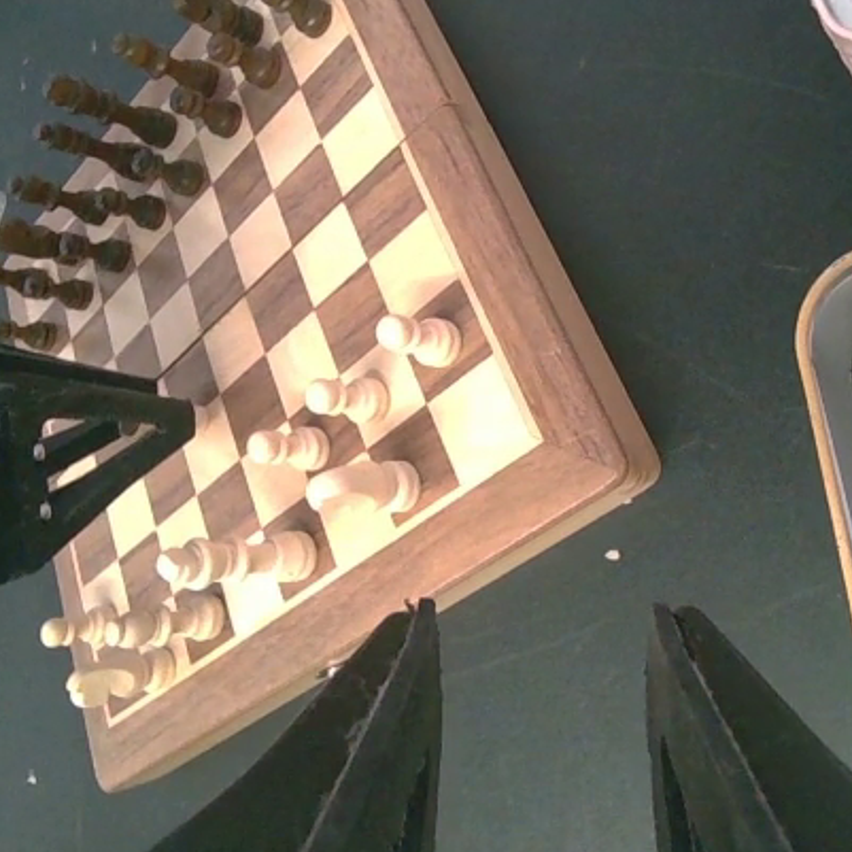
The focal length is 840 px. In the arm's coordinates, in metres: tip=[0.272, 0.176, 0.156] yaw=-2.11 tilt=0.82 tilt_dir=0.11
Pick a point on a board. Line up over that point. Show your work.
Board: pixel (364, 196)
Going straight down, the gripper lands at: (848, 569)
Offset right in the image ≈ -0.152 m
Offset up in the image ≈ 0.127 m
Image right, in the arm's axes = (cos(yaw), sin(yaw)) = (cos(-2.11), sin(-2.11)) = (-0.513, -0.858)
Image up, in the arm's axes = (-sin(yaw), cos(yaw)) = (0.858, -0.513)
Move = offset right × image right + offset up × image up = -0.152 × (-0.513, -0.858) + 0.127 × (0.858, -0.513) = (0.187, 0.065) m
New position = tip + move = (0.272, 0.176) + (0.187, 0.065) = (0.459, 0.241) m
Distance to move = √(0.187² + 0.065²) = 0.198 m
Lined up before moving (within 0.02 m)? 0.198 ≥ 0.02, so no
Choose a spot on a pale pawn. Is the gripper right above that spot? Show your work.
Pale pawn: pixel (430, 341)
Going straight down, the gripper lands at: (848, 569)
Offset right in the image ≈ -0.113 m
Offset up in the image ≈ 0.068 m
Image right, in the arm's axes = (cos(yaw), sin(yaw)) = (cos(-2.11), sin(-2.11)) = (-0.513, -0.858)
Image up, in the arm's axes = (-sin(yaw), cos(yaw)) = (0.858, -0.513)
Move = offset right × image right + offset up × image up = -0.113 × (-0.513, -0.858) + 0.068 × (0.858, -0.513) = (0.116, 0.062) m
New position = tip + move = (0.272, 0.176) + (0.116, 0.062) = (0.388, 0.238) m
Distance to move = √(0.116² + 0.062²) = 0.132 m
Lined up (within 0.02 m)? 0.132 ≥ 0.02, so no
